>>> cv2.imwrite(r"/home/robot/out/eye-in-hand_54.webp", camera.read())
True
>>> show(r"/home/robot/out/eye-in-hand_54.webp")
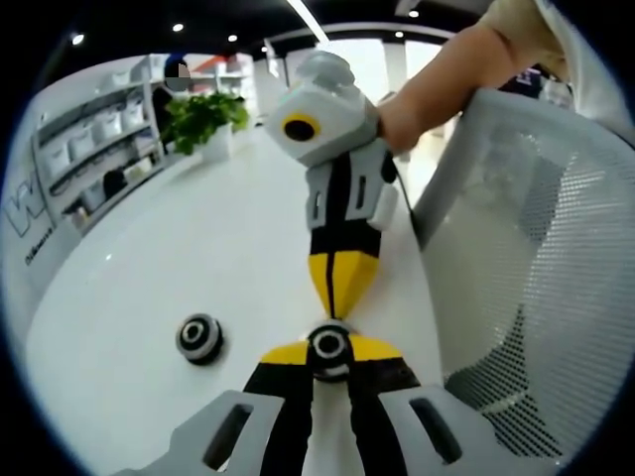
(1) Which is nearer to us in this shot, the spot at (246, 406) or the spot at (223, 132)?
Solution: spot at (246, 406)
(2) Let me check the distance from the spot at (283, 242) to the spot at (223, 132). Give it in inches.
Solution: 25.9
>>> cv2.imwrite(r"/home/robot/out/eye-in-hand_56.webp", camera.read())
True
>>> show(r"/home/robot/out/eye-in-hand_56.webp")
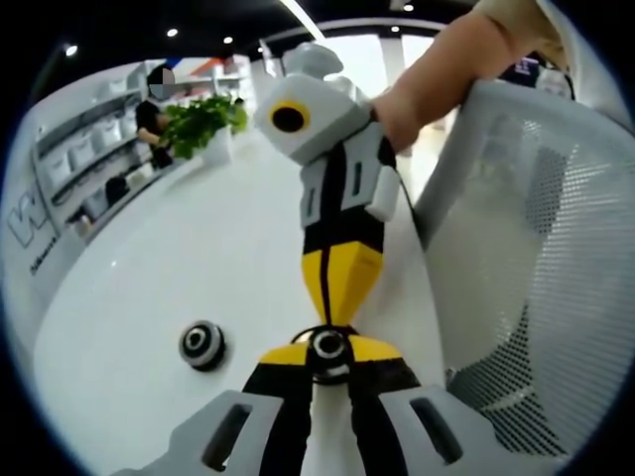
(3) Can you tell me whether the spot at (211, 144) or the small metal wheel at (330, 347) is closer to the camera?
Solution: small metal wheel at (330, 347)
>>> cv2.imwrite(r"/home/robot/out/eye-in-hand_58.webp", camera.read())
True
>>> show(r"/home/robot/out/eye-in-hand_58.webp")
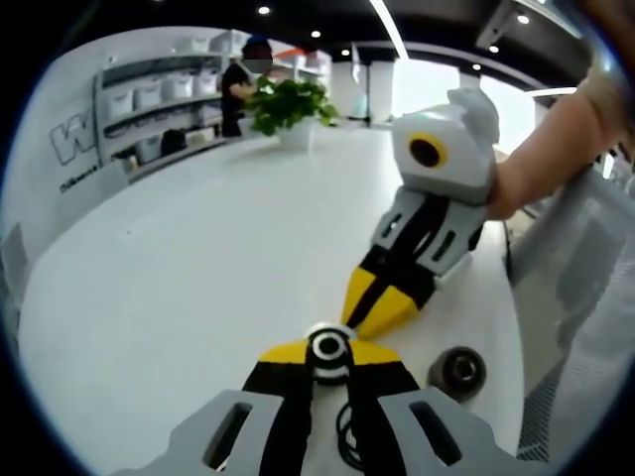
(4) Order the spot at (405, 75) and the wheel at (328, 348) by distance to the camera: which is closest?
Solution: wheel at (328, 348)
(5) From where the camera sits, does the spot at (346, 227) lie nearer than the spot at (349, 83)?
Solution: yes
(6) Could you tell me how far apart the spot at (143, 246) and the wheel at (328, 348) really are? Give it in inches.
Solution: 12.4
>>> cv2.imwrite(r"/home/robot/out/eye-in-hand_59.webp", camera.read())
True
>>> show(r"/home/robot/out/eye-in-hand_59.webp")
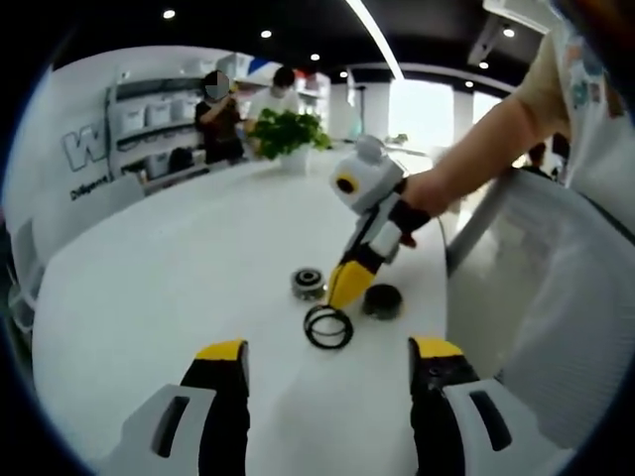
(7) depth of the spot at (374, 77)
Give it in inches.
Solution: 158.5
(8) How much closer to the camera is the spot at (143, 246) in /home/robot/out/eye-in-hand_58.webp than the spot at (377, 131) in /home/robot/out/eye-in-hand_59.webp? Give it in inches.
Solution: 174.5
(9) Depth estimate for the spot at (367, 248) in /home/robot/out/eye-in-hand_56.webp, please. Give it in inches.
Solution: 4.5
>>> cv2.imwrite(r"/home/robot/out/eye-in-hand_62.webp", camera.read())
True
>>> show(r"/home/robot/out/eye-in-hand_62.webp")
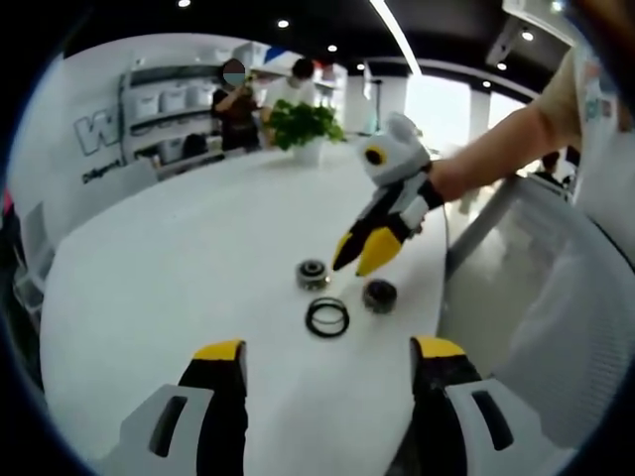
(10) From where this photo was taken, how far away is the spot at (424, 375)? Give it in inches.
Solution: 2.7
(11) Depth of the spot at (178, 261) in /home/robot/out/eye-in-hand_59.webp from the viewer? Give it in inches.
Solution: 11.9
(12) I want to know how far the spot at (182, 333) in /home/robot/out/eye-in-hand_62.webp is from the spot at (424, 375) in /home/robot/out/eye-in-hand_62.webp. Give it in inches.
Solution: 9.5
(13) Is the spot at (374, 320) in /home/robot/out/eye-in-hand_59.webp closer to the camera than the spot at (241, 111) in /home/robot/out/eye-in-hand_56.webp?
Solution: yes
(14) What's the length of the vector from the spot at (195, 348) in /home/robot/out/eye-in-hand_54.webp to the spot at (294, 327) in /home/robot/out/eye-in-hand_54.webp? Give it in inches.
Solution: 3.2
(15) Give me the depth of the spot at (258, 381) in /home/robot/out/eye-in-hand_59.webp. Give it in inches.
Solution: 5.9
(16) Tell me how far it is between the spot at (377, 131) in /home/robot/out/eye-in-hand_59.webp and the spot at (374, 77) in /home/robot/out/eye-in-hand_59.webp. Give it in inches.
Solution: 61.5
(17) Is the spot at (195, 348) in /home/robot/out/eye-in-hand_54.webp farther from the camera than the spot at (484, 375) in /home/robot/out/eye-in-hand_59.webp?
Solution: no
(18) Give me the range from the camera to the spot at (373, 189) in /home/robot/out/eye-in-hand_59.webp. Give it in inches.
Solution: 8.7
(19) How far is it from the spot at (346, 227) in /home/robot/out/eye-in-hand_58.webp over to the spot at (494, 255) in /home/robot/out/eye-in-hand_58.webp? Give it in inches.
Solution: 8.4
